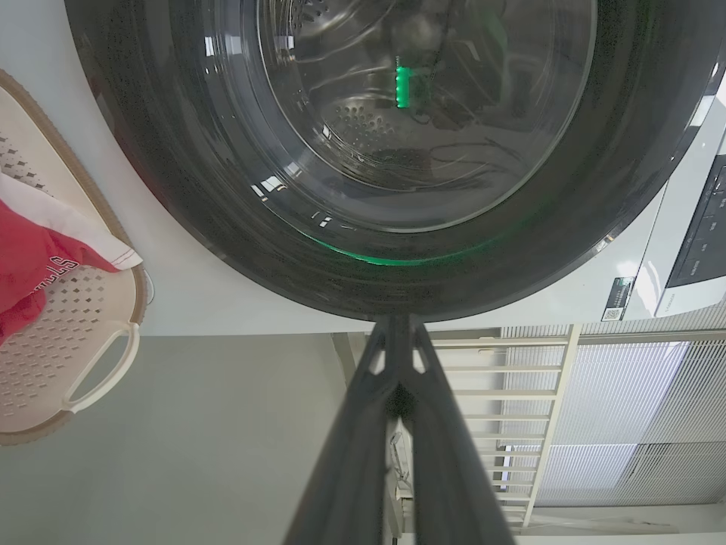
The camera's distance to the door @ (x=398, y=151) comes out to 0.362m.
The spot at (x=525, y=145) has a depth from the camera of 0.314m.
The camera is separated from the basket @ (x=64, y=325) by 0.417m.
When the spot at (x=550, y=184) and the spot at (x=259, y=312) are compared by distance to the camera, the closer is the spot at (x=550, y=184).
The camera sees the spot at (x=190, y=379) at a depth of 0.733m.
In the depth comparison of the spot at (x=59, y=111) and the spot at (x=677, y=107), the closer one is the spot at (x=677, y=107).
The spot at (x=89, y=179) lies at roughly 0.381m from the camera.
